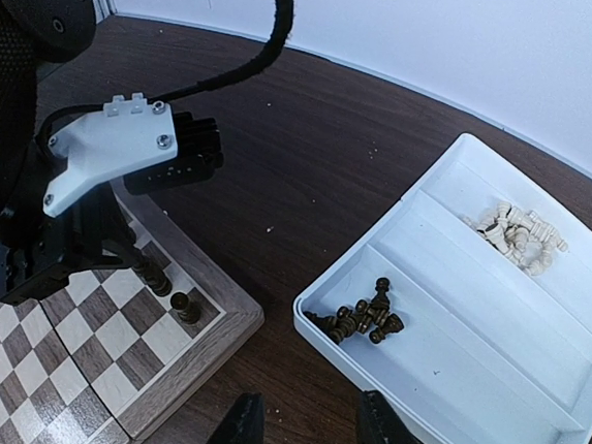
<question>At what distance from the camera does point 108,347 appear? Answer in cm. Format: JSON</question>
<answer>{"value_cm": 23.5}</answer>
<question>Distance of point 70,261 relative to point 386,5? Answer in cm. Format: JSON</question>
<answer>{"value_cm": 46.0}</answer>
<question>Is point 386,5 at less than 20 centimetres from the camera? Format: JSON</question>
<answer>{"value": false}</answer>
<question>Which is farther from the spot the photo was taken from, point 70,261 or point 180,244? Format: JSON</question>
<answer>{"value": "point 180,244"}</answer>
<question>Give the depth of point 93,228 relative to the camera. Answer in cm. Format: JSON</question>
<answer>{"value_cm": 16.1}</answer>
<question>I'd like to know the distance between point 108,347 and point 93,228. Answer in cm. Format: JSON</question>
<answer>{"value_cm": 12.6}</answer>
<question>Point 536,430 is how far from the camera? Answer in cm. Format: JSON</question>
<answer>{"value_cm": 21.6}</answer>
